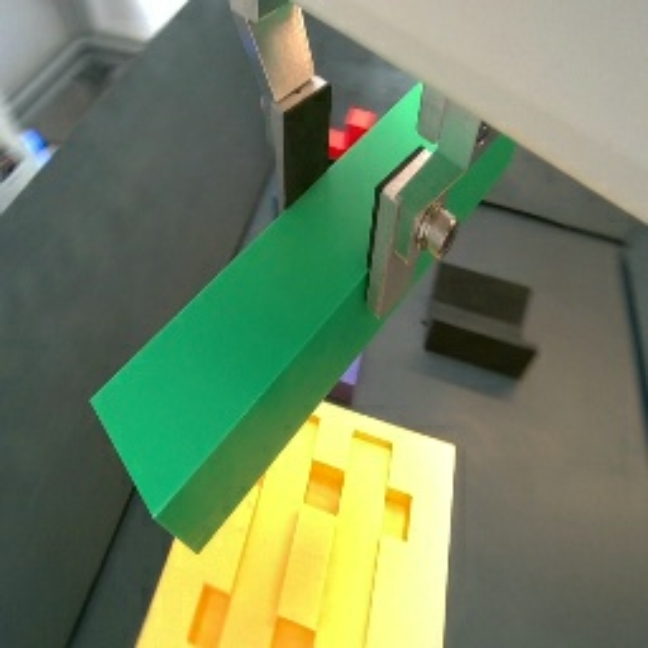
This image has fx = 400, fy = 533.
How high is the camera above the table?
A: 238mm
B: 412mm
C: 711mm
B: 412mm

